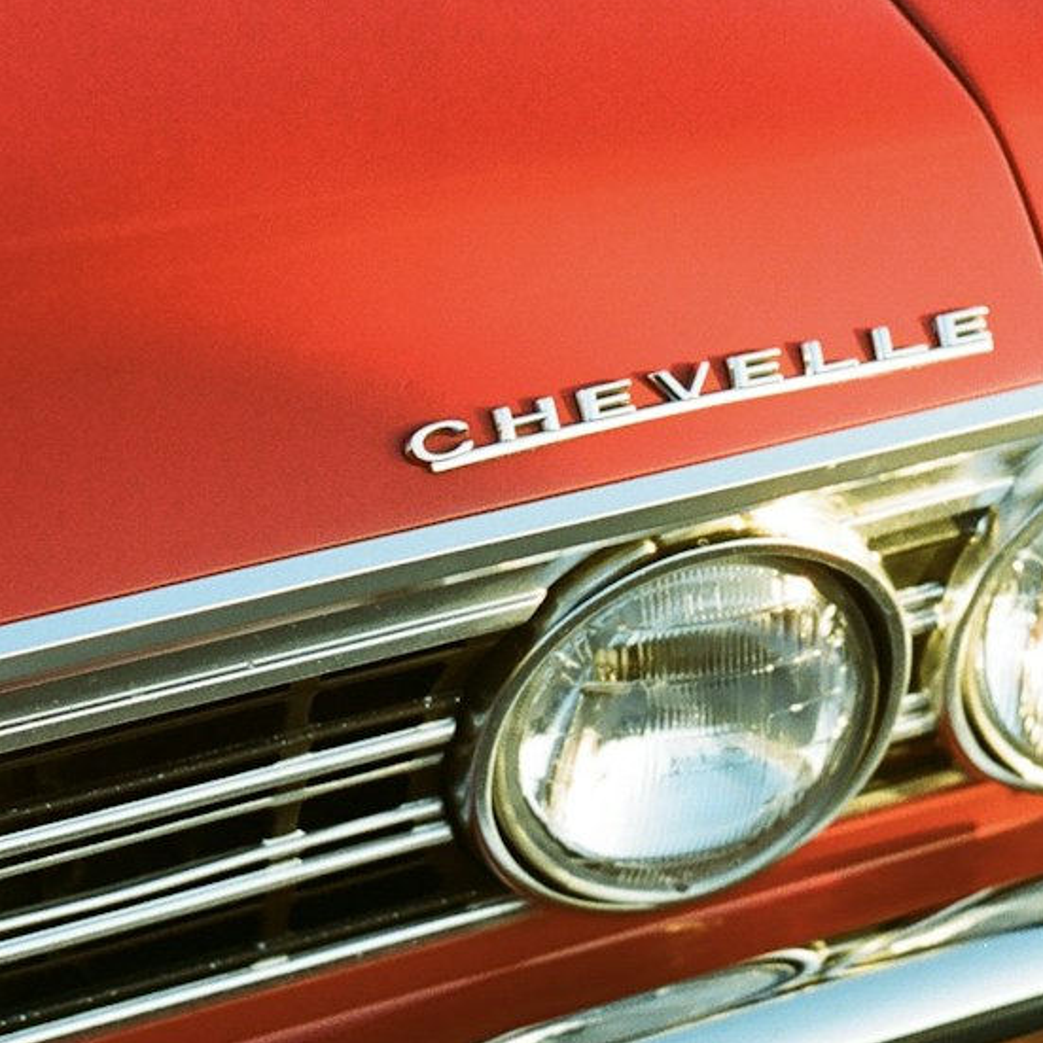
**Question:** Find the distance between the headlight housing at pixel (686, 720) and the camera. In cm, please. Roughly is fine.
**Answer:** Around 162 centimetres.

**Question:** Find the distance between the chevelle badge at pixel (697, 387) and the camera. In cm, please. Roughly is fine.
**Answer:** Around 155 centimetres.

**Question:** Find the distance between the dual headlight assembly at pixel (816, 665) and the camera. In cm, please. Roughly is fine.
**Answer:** Around 162 centimetres.

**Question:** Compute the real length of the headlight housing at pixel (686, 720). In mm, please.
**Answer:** 181 millimetres end to end.

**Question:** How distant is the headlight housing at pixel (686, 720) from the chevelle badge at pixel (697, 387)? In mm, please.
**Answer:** It comes to 142 millimetres.

